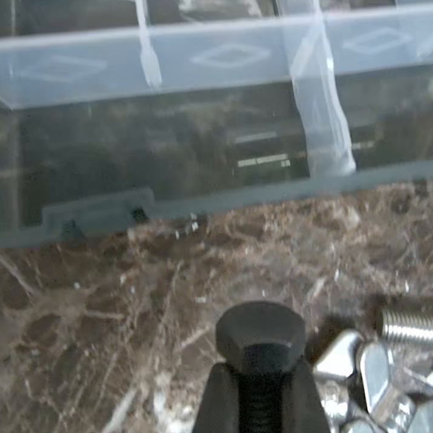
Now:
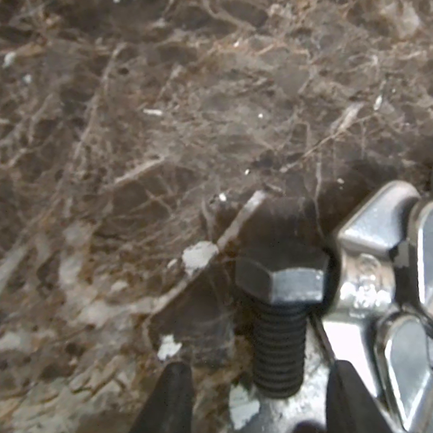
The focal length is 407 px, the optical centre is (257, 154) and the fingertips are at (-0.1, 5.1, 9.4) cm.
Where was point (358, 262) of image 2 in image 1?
[325, 386]
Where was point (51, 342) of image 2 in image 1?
out of view
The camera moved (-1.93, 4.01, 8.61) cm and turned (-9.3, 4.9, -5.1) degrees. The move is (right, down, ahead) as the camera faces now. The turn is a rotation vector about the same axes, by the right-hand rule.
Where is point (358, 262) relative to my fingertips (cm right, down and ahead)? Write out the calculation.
Same point in image 1: (325, 386)
Lens distortion: small
Corrected for the turn = (325, 386) rotated by (9.3, -4.9, 5.1) degrees = (270, 307)
Shift in x = 270 - 358 = -88 px
Pixels from centre = 270 - 257 = 13 px
Depth = (focal length * move right - pixels from centre * move ahead) / shift = (407 * (-1.93) - 13 * 8.61) / (-88) = (-785.51 - 111.93) / (-88) = -897.44 / (-88) = 10.2 cm
Right of the camera: about 2.5 cm
Down from the camera: about 2.5 cm
From the fingertips = (right, down, depth) - fingertips = (2.5, 2.5, 10.2) - (-0.1, 5.1, 9.4) = (2.6, -2.6, 0.8) cm
Between the fingers? no
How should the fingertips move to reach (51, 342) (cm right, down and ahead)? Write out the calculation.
Same point in image 1: out of view, so can't triangulate
Estimated depth: about 10.1 cm
Right of the camera: about -5.1 cm
Down from the camera: about 4.4 cm
From the fingertips = (right, down, depth) - fingertips = (-5.1, 4.4, 10.1) - (-0.1, 5.1, 9.4) = (-5.0, -0.7, 0.7) cm
Between the fingers? no
